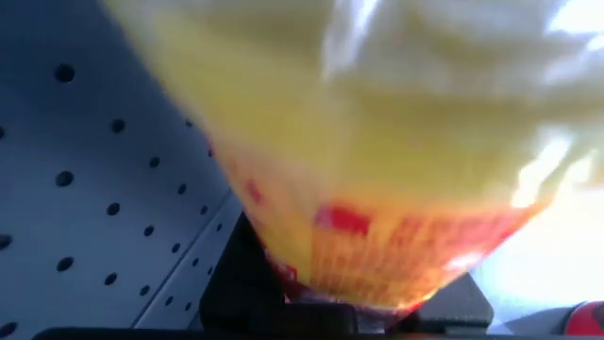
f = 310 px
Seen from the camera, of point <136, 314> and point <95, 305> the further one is point <136, 314>.
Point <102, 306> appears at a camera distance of 14 centimetres.
